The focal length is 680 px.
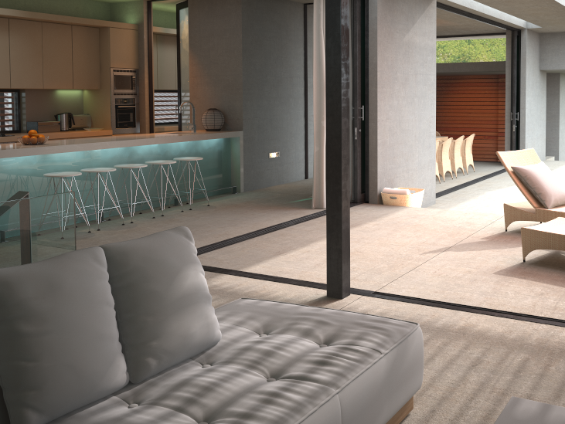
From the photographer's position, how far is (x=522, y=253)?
5.80 metres

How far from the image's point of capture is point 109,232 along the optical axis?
23.7ft

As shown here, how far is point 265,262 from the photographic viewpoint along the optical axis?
19.5ft

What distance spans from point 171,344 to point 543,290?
3.30 meters

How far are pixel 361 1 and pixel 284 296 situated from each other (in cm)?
510

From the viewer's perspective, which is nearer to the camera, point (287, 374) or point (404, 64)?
point (287, 374)

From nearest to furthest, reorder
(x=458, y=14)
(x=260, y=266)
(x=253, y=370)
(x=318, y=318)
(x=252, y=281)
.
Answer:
(x=253, y=370) < (x=318, y=318) < (x=252, y=281) < (x=260, y=266) < (x=458, y=14)

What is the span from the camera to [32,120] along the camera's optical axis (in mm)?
10060

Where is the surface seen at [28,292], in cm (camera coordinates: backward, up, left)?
(-216, -24, 77)

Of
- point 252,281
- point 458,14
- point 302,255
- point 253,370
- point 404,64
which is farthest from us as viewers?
point 458,14

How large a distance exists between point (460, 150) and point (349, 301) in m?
10.1

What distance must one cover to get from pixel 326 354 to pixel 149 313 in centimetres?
69

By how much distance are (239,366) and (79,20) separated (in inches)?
331

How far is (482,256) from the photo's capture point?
6044 mm

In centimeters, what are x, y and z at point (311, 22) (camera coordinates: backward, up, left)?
(-1134, 321, -50)

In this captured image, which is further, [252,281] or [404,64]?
[404,64]

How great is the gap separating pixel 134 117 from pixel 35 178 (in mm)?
3862

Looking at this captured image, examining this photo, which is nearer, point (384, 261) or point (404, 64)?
point (384, 261)

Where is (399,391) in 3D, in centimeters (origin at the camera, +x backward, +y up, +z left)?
(-284, -72, -47)

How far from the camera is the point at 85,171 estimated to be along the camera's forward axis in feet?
24.1

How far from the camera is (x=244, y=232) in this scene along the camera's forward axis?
7.12 m

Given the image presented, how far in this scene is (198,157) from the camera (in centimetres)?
887

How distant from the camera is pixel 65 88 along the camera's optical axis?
10.0 m
